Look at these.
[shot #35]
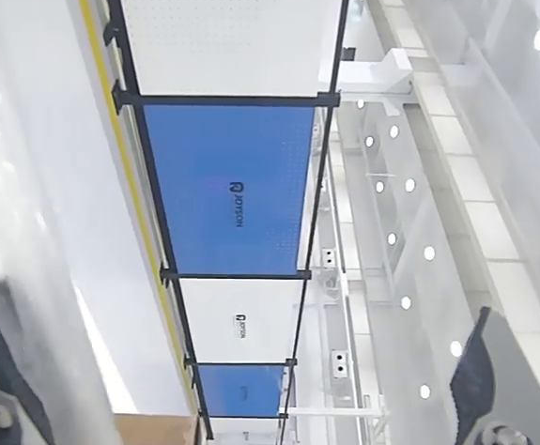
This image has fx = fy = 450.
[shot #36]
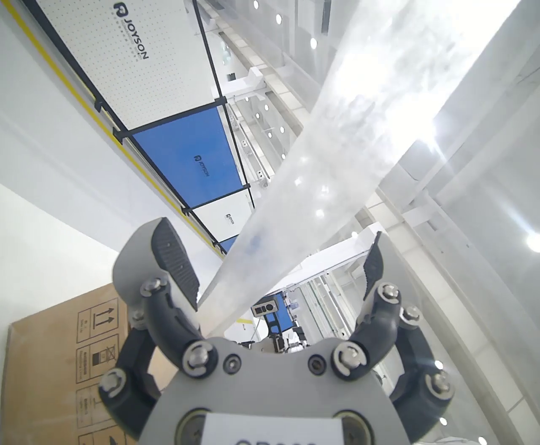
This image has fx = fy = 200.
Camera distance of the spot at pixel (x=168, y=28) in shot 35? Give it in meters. 2.20m
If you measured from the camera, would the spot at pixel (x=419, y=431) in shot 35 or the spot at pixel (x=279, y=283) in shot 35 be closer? The spot at pixel (x=279, y=283) in shot 35
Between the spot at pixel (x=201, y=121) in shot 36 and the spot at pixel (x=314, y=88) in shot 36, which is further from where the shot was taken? The spot at pixel (x=314, y=88) in shot 36
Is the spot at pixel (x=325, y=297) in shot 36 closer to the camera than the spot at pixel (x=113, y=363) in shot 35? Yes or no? No
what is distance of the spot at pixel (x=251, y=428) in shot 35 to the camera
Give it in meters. 5.57m
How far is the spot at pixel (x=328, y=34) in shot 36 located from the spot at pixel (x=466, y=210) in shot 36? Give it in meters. 9.13m
